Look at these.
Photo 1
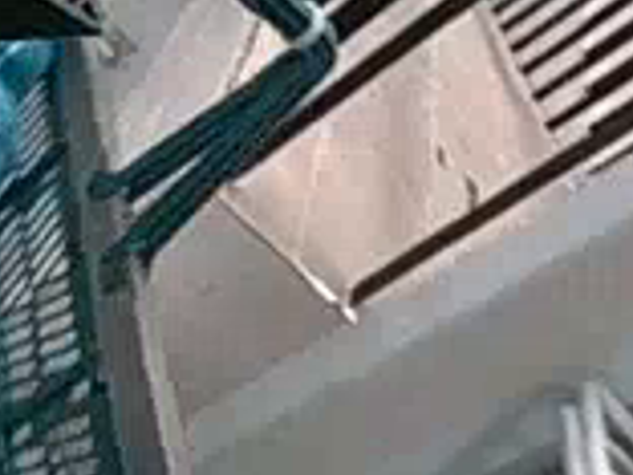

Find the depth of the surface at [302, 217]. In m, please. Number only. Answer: 1.394
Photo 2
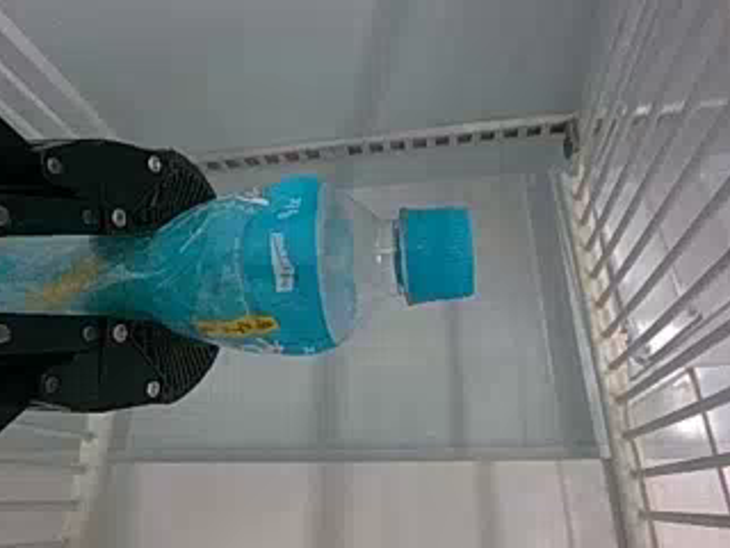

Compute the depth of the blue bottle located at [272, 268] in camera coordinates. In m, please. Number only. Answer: 0.113
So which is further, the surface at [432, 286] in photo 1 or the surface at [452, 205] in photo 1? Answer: surface at [452, 205] in photo 1
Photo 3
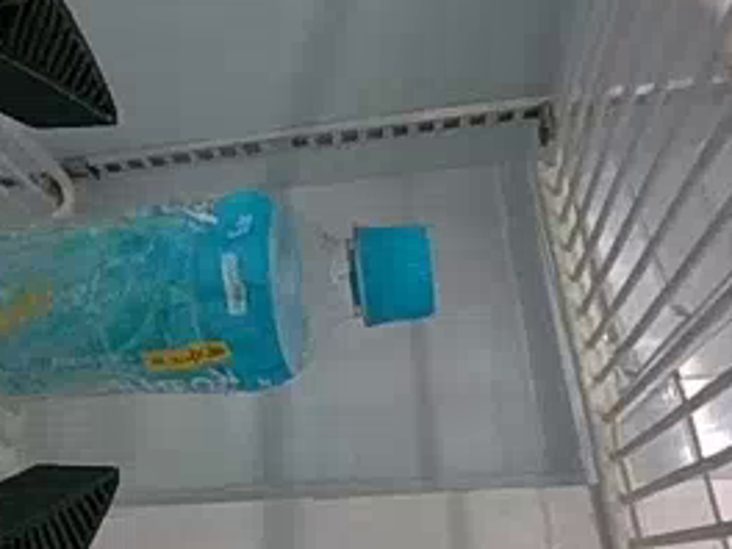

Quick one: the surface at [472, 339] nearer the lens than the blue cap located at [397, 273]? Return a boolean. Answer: false
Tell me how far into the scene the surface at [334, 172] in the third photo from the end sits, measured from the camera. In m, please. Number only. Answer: 1.574
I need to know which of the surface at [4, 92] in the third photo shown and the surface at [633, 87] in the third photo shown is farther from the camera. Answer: surface at [633, 87] in the third photo shown
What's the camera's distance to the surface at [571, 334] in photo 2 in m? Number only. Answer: 0.290
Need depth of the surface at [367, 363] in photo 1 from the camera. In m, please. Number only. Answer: 0.352
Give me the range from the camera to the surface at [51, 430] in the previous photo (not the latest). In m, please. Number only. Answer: 0.245
